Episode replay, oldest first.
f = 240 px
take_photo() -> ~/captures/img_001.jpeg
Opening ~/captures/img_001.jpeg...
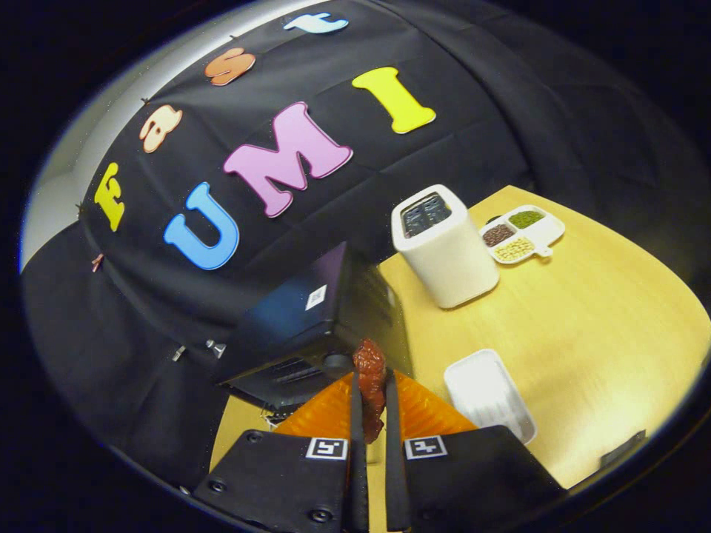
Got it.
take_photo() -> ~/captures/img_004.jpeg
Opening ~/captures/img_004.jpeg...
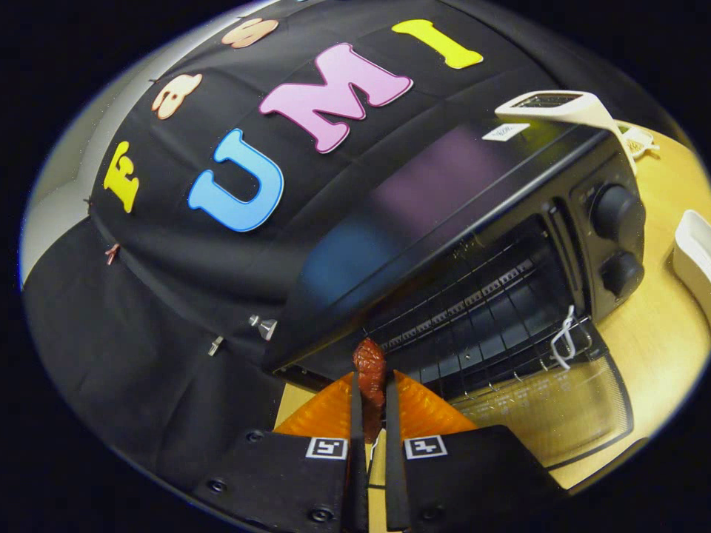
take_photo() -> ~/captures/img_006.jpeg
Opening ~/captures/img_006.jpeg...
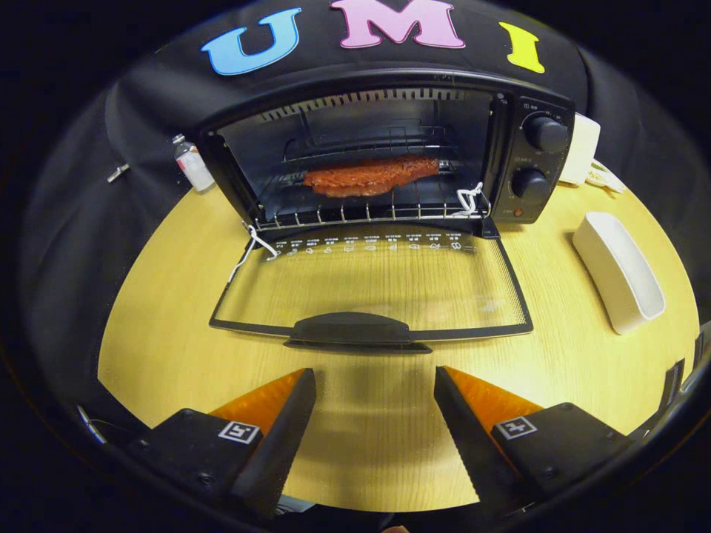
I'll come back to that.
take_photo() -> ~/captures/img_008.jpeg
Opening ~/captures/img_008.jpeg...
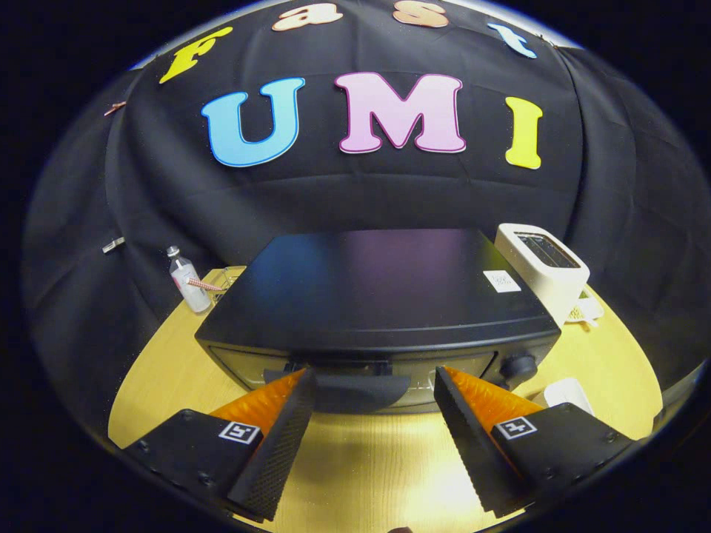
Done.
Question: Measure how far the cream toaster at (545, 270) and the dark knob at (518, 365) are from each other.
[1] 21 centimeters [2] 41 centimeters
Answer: 1

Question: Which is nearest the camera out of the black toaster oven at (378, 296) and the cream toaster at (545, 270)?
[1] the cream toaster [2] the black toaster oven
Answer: 2

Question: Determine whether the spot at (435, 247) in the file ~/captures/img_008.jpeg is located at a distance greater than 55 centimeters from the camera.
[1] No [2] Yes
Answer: 1

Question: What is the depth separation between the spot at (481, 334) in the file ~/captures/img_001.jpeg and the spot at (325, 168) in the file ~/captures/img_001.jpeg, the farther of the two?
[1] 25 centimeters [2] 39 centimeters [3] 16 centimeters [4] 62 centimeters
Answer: 2

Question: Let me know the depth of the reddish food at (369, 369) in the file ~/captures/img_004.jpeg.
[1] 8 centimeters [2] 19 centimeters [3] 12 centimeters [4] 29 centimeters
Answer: 3

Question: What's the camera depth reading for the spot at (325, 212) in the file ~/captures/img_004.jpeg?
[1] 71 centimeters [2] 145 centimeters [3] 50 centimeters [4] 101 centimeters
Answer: 1

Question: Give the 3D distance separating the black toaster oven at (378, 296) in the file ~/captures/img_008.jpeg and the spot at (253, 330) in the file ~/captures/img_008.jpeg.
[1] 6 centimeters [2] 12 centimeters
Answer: 2

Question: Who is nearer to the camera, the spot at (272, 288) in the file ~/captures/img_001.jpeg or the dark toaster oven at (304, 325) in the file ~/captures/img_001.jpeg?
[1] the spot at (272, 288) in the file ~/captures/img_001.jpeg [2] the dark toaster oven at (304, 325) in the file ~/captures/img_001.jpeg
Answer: 2

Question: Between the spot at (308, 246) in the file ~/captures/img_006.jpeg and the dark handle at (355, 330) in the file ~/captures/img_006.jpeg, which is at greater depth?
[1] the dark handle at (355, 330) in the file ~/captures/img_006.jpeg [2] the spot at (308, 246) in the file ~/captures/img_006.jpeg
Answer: 2

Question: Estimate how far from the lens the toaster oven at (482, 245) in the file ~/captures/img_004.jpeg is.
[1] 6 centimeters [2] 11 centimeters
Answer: 2

